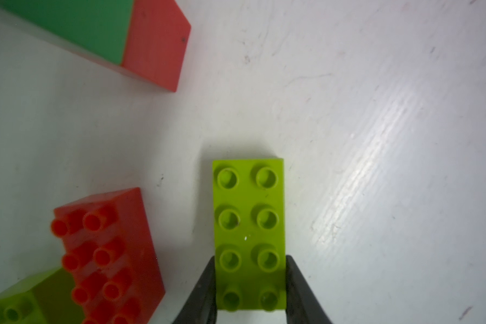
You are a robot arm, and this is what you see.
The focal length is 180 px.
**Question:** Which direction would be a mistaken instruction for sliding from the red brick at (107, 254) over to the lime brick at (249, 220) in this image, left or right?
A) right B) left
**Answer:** B

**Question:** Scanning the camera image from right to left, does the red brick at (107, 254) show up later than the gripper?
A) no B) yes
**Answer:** B

